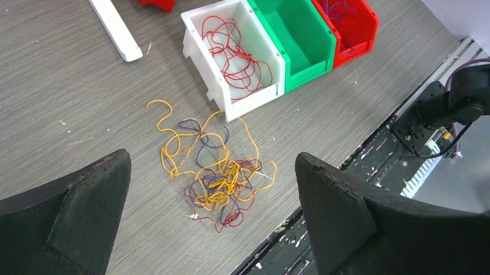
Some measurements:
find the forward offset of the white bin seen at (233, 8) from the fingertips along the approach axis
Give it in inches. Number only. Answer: 14.8
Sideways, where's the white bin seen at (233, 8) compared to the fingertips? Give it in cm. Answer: right 3.1
